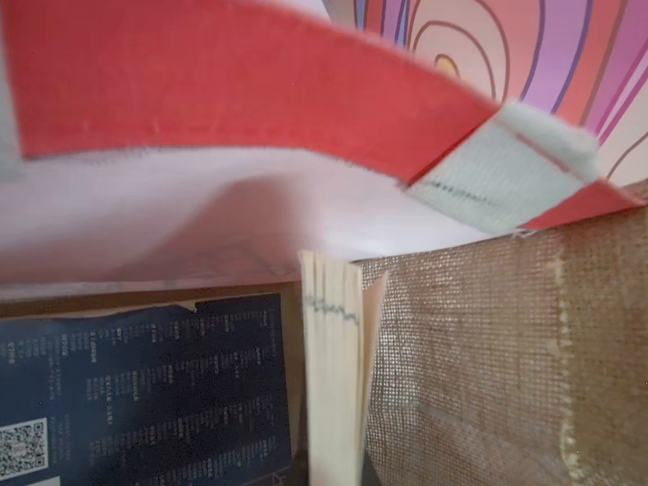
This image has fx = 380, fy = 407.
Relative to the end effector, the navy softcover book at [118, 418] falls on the left.
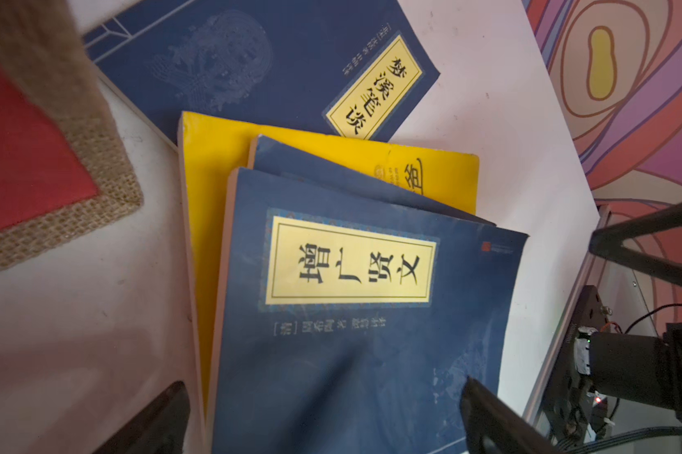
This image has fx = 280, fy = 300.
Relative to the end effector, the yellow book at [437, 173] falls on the right.
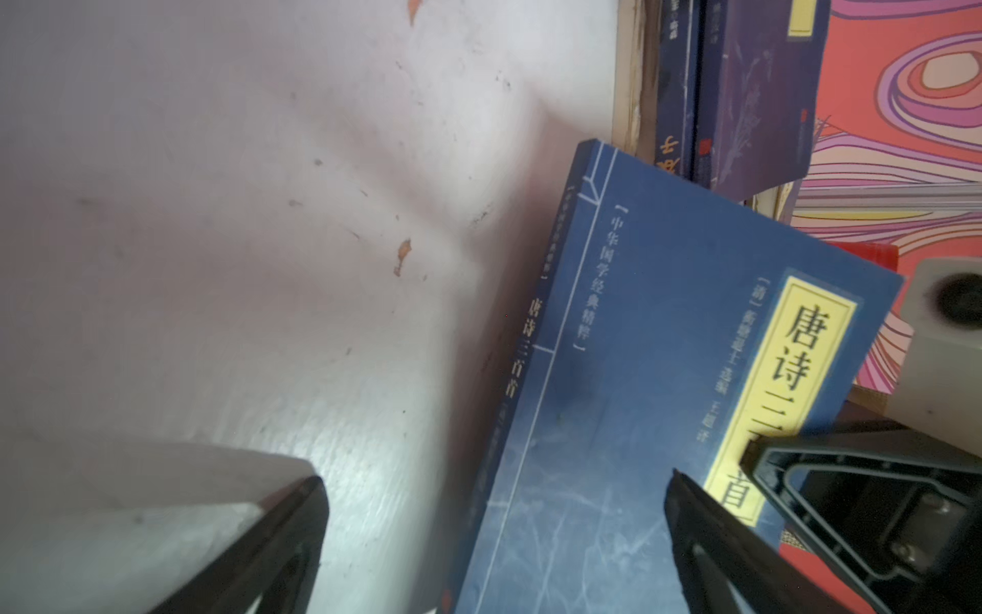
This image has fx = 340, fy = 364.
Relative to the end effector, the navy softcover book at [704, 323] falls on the right.
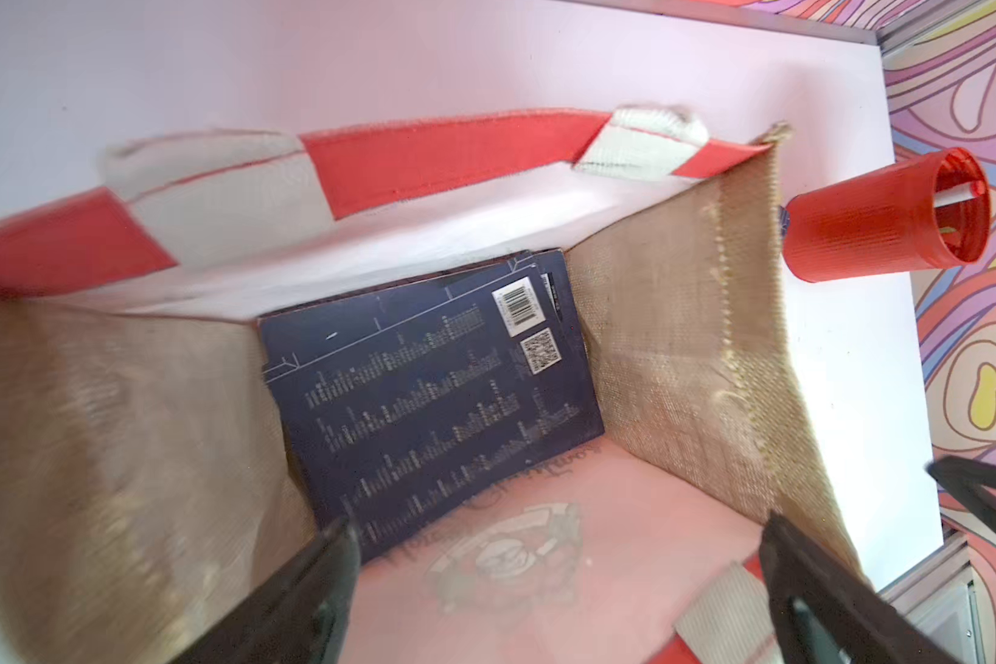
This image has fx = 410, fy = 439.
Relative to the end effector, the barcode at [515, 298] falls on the left.
